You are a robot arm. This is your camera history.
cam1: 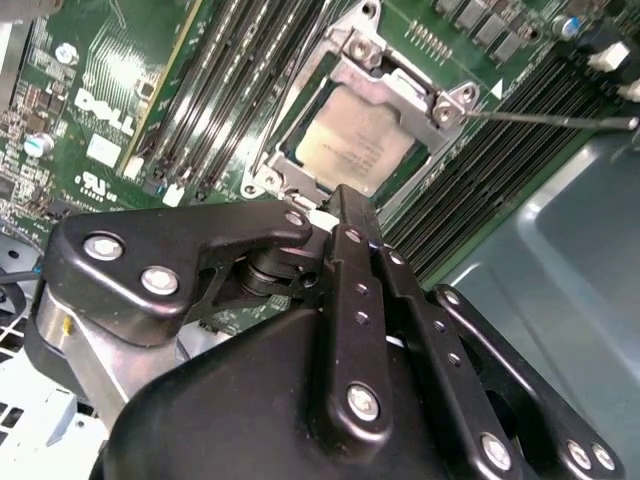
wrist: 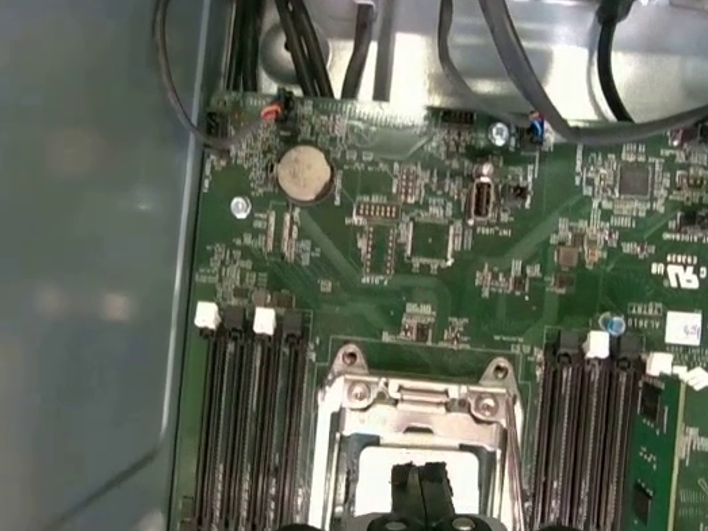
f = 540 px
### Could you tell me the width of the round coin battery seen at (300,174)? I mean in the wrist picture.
2.3 centimeters

